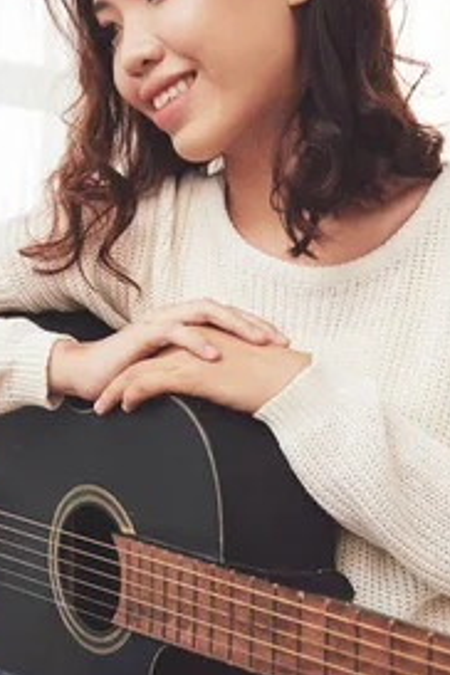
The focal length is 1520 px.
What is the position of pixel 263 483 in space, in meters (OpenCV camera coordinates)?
(0.03, 0.11, 1.11)

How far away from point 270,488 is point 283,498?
0.04 ft

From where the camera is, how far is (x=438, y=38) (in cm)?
353

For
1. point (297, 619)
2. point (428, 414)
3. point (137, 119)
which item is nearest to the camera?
point (297, 619)

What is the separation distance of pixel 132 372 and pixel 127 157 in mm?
325

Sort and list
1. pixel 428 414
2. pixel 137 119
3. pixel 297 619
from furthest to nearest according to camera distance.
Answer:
1. pixel 137 119
2. pixel 428 414
3. pixel 297 619

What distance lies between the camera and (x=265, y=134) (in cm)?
138

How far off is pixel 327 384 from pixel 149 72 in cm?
35

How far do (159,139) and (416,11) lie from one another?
2.20 metres

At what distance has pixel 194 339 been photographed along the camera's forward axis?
1181 millimetres

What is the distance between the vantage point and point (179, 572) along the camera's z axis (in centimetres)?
108

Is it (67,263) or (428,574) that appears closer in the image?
(428,574)

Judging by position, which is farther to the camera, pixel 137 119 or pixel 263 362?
pixel 137 119

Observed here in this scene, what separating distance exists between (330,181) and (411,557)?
356 mm

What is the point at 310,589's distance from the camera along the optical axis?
112cm

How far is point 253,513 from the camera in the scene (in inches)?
43.4

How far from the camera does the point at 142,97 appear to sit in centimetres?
133

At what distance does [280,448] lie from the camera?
113cm

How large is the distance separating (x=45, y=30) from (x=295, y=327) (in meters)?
1.82

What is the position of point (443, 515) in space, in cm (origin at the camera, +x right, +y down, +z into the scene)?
(16, 13, 108)

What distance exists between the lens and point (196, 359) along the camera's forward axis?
117 centimetres

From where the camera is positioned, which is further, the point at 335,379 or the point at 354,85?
the point at 354,85

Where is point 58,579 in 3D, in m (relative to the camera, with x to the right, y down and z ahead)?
(-0.14, 0.20, 1.24)
